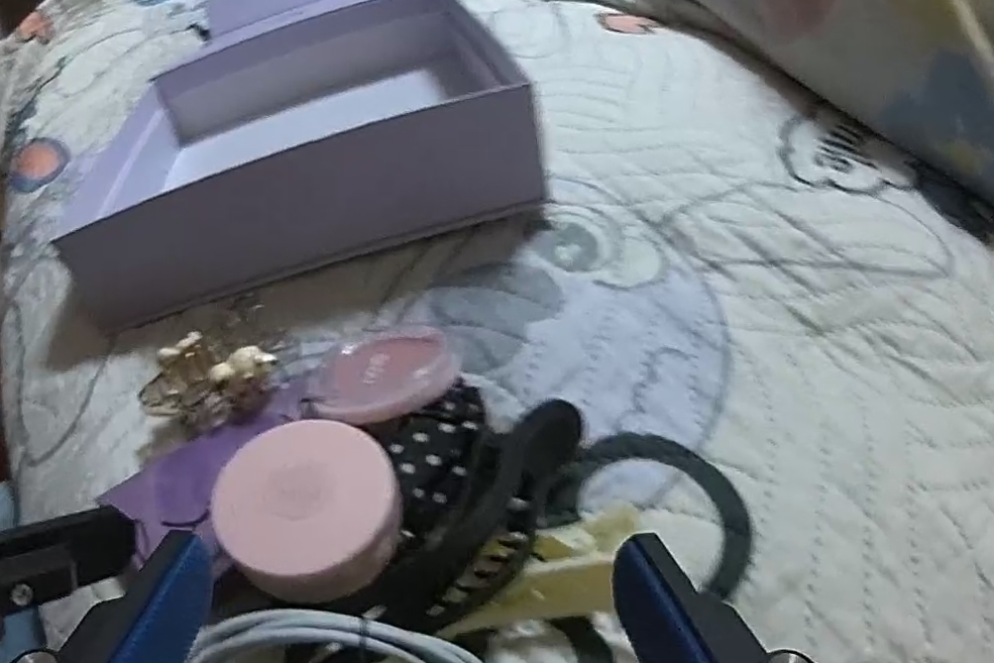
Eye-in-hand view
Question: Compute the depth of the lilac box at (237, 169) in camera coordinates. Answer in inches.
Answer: 9.2 in.

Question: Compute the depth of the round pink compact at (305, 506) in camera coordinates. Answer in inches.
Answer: 6.1 in.

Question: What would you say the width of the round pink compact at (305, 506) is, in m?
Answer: 0.048 m.

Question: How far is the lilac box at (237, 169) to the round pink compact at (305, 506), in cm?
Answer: 14.5 cm.

